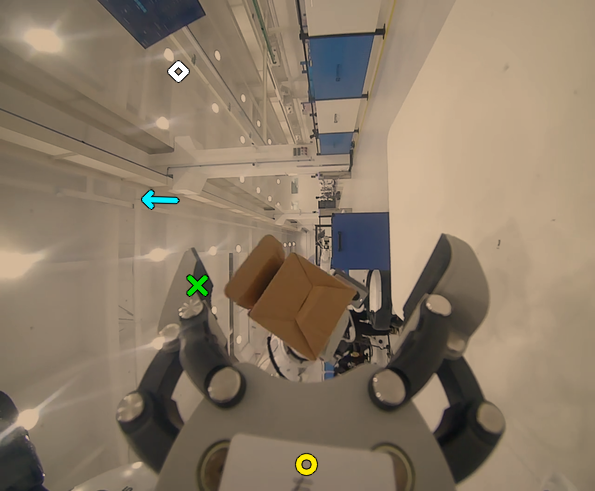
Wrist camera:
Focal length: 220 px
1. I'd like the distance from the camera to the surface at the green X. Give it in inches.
3.7
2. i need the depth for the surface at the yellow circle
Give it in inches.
1.7
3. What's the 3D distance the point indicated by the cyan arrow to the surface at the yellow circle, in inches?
220.6
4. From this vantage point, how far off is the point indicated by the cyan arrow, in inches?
176.3
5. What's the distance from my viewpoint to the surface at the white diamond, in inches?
161.3
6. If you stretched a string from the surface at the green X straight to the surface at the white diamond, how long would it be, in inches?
223.9
